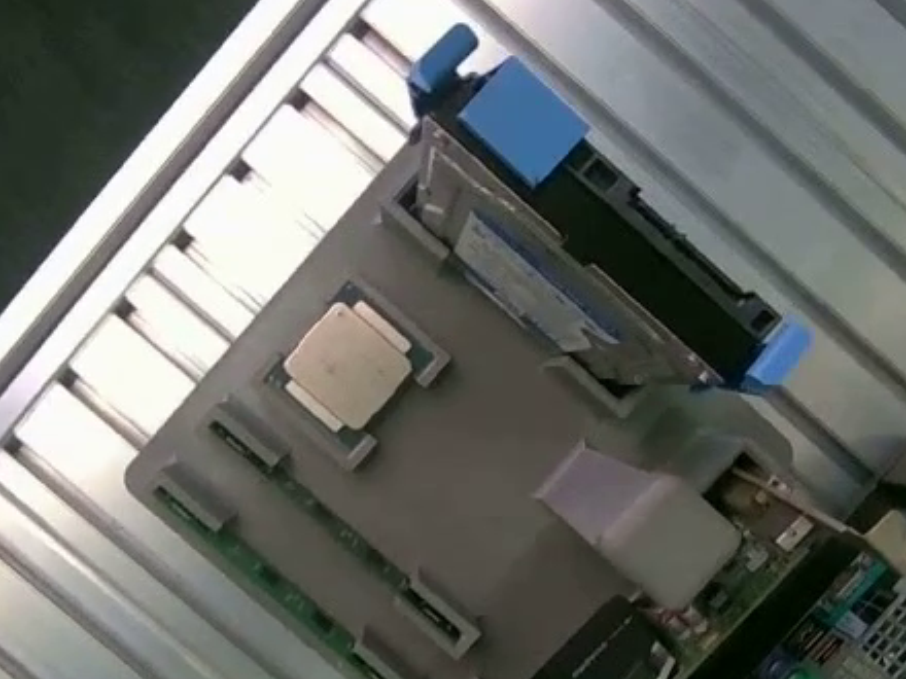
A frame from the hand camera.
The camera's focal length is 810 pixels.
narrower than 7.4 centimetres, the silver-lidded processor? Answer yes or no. Yes
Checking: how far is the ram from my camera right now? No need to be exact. 34 centimetres from the camera.
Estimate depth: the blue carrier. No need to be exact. Approximately 22 centimetres.
